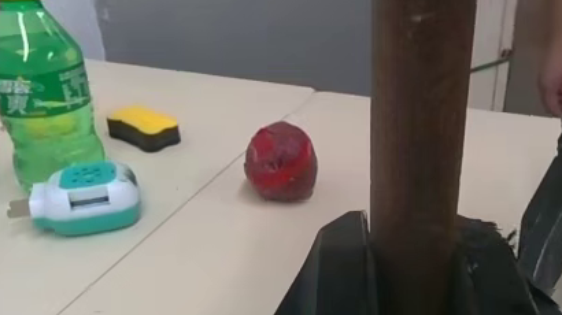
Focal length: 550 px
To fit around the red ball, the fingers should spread 5.1 cm.
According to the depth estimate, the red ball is 39.2 cm from the camera.
